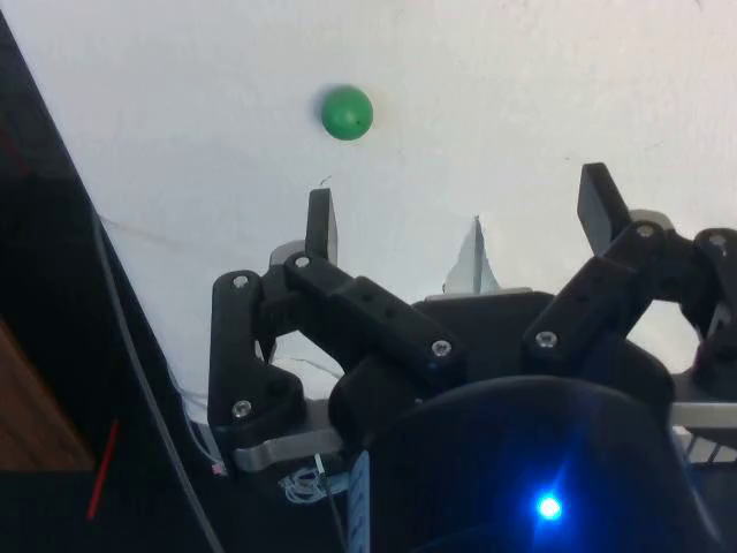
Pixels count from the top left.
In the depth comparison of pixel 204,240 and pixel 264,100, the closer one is pixel 264,100.
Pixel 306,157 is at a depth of 25.5 inches.
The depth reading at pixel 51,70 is 23.1 inches.
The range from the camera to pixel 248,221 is 27.8 inches.
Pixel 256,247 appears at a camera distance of 28.8 inches.
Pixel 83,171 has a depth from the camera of 26.1 inches.
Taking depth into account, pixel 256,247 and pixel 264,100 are 7.0 inches apart.
